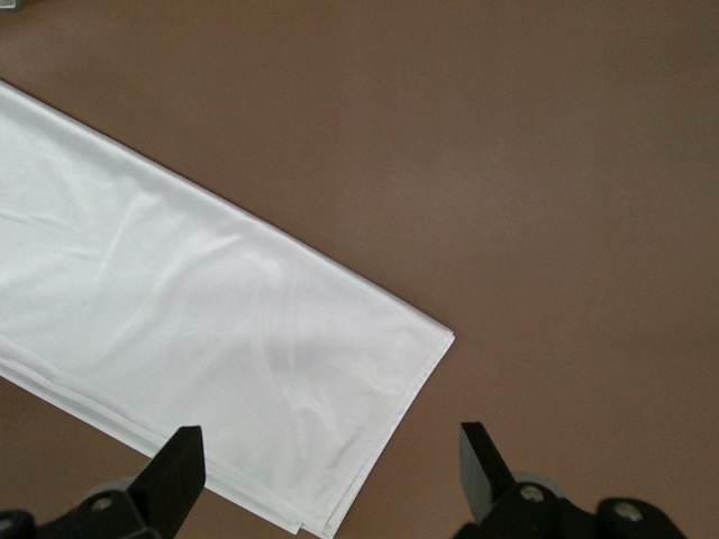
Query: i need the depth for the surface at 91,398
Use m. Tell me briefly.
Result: Relative to the camera, the surface at 91,398 sits at a depth of 0.593m.
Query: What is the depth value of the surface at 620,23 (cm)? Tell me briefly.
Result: Looking through the camera, the surface at 620,23 is about 53.4cm away.
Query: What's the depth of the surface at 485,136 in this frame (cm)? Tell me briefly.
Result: The surface at 485,136 appears at a camera distance of 55.1cm.
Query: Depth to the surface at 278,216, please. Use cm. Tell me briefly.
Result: The camera sees the surface at 278,216 at a depth of 56.9cm.
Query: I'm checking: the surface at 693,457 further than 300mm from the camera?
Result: yes
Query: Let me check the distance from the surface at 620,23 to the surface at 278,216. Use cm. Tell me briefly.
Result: Measured point to point, the surface at 620,23 and the surface at 278,216 are 49.3cm apart.
